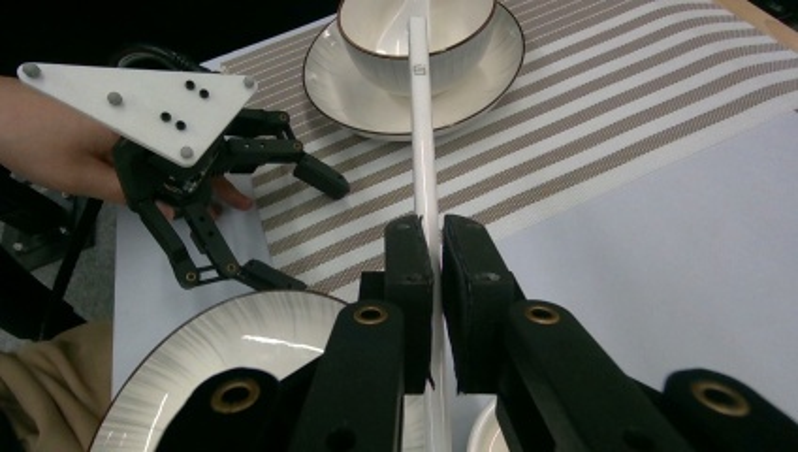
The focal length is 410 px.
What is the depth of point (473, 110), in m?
0.32
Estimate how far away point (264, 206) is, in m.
0.32
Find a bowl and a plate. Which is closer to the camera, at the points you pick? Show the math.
Bowl: pixel (373, 19), depth ~ 33.3 cm
Plate: pixel (264, 330), depth ~ 24.2 cm
Compare the depths: 24.2 < 33.3
Closer: plate
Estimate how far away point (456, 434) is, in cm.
21.9
